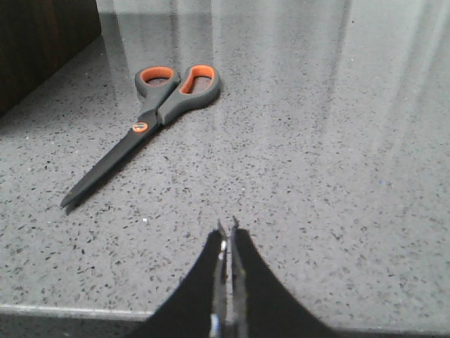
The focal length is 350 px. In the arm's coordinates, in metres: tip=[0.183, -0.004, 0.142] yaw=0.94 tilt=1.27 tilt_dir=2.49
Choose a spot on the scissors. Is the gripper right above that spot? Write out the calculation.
Scissors: at (151, 105)
Where the gripper would land: (224, 331)
Gap right in the image ≈ -0.057 m
Gap up in the image ≈ 0.175 m
Image right, in the arm's axes = (cos(yaw), sin(yaw)) = (cos(0.94), sin(0.94)) = (0.590, 0.808)
Image up, in the arm's axes = (-sin(yaw), cos(yaw)) = (-0.808, 0.590)
Move = gap right * image right + gap up * image up = -0.057 * (0.590, 0.808) + 0.175 * (-0.808, 0.590) = (-0.175, 0.057) m
Goal = tip + move = (0.183, -0.004) + (-0.175, 0.057) = (0.008, 0.053) m
Distance to move = sqrt((-0.175)^2 + 0.057^2) = 0.184 m
Lined up (within 0.02 m)? 0.184 >= 0.02, so no
